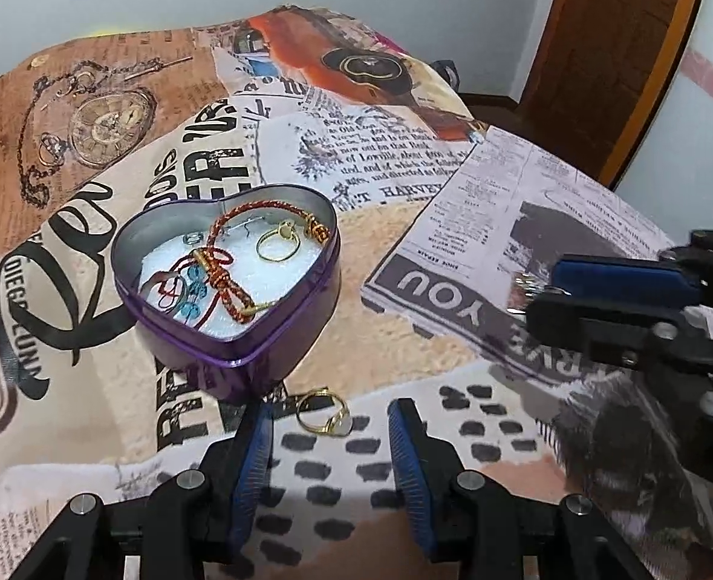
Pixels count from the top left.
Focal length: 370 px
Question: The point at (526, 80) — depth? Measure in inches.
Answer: Around 68.7 in.

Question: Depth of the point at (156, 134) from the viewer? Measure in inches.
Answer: The camera is 14.2 in from the point at (156, 134).

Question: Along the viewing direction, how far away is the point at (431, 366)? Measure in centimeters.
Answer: I'd estimate 14.5 cm.

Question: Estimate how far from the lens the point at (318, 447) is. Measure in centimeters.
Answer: Roughly 11.3 cm from the viewpoint.

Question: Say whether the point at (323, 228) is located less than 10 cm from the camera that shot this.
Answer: Nope

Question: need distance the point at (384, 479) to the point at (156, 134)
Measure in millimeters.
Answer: Best guess: 427 mm.

